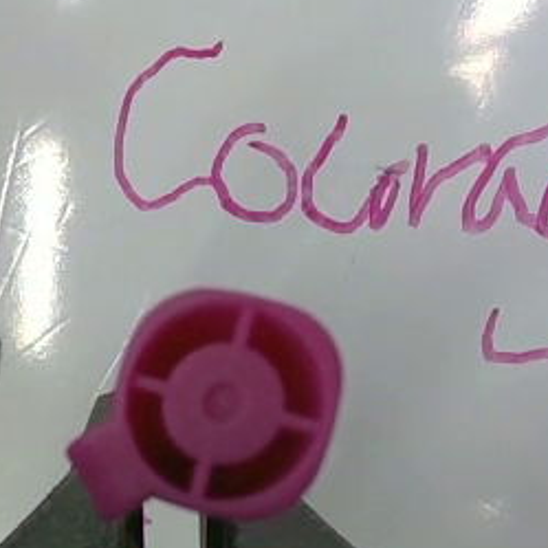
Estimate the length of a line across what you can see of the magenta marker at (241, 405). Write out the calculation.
True span: about 1.7 cm
Edge pixels: (116, 404), (338, 407)
Span in the image = sqrt((338 - 116)^2 + (407 - 404)^2) = 222 px
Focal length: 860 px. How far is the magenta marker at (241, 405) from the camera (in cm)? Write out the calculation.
Distance from the camera = focal length * true span / span in the image = 860 * 1.7 / 222 = 6.6 cm
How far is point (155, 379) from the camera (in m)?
0.068
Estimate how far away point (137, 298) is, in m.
0.202
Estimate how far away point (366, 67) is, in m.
0.181
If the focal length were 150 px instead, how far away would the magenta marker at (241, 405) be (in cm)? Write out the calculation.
Distance from the camera = focal length * true span / span in the image = 150 * 1.7 / 222 = 1.1 cm
